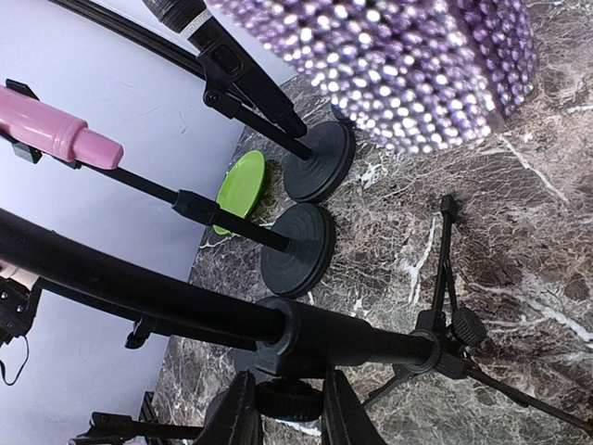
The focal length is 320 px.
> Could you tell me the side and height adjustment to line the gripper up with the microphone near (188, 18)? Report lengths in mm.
Left 91 millimetres / up 152 millimetres.
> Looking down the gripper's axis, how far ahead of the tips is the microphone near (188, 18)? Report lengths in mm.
231 millimetres.
